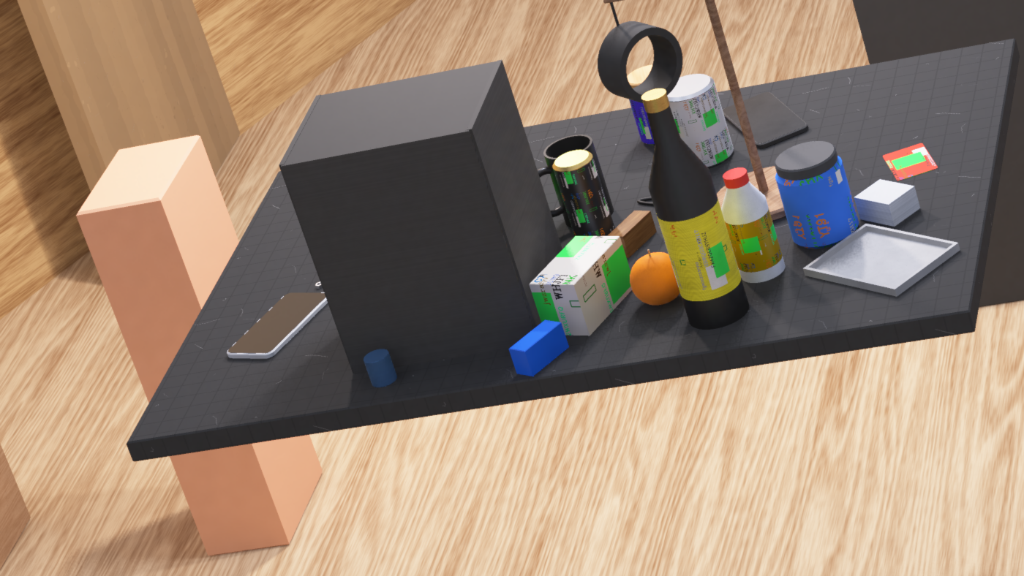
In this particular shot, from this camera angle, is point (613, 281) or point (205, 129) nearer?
point (613, 281)

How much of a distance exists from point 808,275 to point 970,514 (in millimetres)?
1085

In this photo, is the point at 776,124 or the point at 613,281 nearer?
the point at 613,281

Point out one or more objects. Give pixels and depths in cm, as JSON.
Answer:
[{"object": "cylinder", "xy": [379, 368], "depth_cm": 418.4}, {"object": "bottle", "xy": [750, 229], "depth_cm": 411.8}]

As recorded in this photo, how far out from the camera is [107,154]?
21.728ft

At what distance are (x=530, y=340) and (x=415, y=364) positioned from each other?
18.8 cm

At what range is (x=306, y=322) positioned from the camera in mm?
4418

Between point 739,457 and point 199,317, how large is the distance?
1.230 meters

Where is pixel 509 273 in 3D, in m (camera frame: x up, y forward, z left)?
(0.018, 4.136, 0.003)

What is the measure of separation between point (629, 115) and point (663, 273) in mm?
620

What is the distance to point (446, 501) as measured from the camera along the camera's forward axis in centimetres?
560.3

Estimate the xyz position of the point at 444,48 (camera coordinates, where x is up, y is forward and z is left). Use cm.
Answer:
(52.3, 739.6, 14.8)

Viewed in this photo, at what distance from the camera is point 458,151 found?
4.066 metres

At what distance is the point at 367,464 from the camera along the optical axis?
5797 millimetres

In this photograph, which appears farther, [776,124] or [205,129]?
[205,129]

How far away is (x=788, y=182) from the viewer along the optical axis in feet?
13.620

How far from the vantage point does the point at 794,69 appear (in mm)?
6752

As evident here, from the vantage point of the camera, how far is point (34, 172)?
22.443 feet
